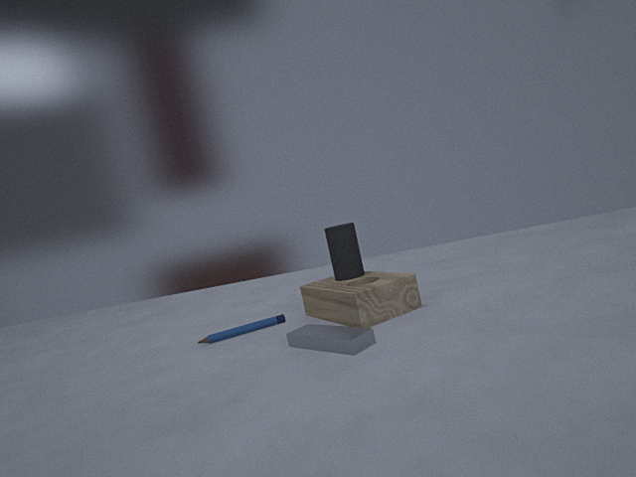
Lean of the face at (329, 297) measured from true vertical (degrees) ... 0°
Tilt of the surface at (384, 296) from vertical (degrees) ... 0°
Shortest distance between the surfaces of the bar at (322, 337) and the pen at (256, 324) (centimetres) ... 7.4 cm
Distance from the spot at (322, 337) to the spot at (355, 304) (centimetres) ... 5.1 cm
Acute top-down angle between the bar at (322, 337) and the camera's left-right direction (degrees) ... 47°
